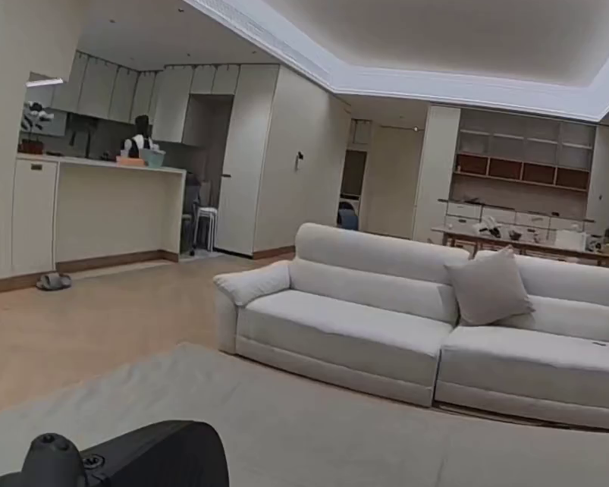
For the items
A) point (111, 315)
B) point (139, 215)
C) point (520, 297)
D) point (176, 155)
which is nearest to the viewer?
point (520, 297)

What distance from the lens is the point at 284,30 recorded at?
14.690 ft

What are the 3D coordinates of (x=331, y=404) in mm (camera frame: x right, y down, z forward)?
(52, 426, 1114)

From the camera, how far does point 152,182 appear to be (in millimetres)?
4410

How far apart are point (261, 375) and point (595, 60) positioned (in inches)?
164.29

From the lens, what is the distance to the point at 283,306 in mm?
2485

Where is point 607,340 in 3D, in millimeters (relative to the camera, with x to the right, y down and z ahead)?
(1598, 573, 1896)

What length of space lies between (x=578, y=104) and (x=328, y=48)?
3206 millimetres

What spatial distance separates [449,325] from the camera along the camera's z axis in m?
2.312

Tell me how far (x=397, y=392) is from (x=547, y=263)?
1.192 meters

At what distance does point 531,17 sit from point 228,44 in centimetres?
317.2

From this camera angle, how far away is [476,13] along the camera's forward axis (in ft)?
10.088

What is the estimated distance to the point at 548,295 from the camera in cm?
218.4

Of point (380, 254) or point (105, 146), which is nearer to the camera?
point (380, 254)

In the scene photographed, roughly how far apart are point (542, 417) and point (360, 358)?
3.082ft

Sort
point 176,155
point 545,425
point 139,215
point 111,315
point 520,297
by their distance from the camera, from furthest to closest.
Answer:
point 176,155, point 139,215, point 111,315, point 520,297, point 545,425

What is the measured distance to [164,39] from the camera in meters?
4.568

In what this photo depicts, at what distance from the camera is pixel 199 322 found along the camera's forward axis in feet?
9.973

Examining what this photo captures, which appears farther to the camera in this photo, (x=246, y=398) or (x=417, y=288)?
(x=417, y=288)

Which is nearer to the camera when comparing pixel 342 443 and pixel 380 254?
pixel 342 443

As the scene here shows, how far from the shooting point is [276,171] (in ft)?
18.181

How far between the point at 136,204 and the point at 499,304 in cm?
357.0

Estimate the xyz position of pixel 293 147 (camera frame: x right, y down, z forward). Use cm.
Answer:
(-17.6, -125.9, 574.7)
